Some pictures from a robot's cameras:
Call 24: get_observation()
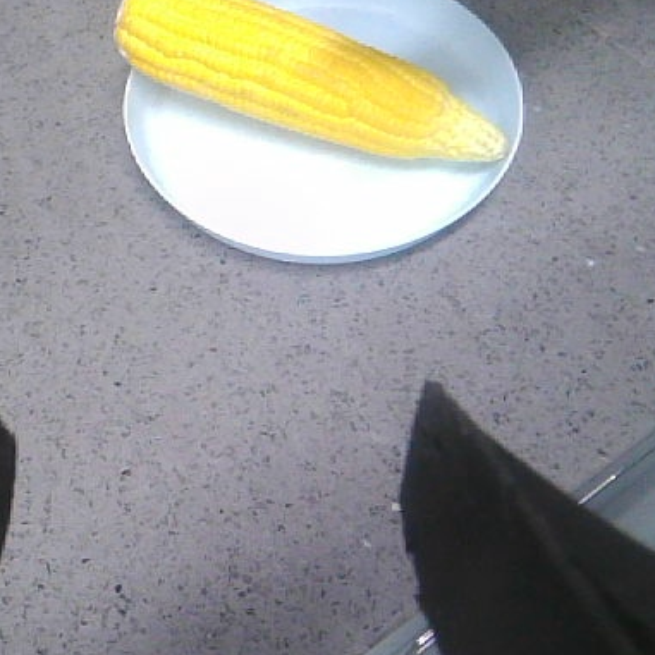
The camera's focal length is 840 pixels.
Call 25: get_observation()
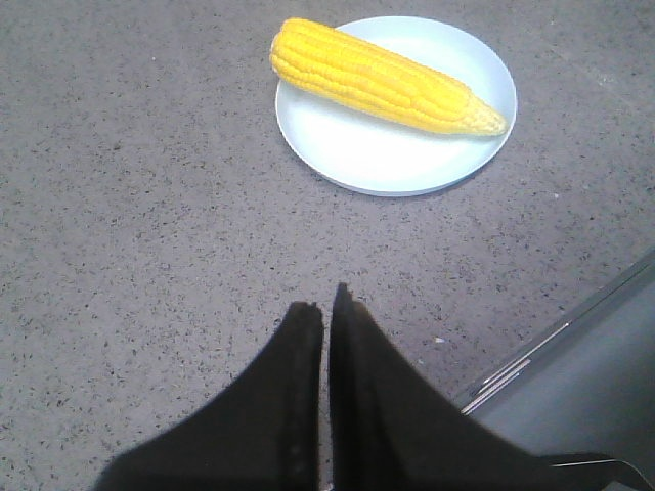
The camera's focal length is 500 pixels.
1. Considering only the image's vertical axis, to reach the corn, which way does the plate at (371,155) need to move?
up
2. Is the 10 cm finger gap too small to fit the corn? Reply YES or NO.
NO
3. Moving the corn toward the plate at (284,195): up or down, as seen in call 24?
down
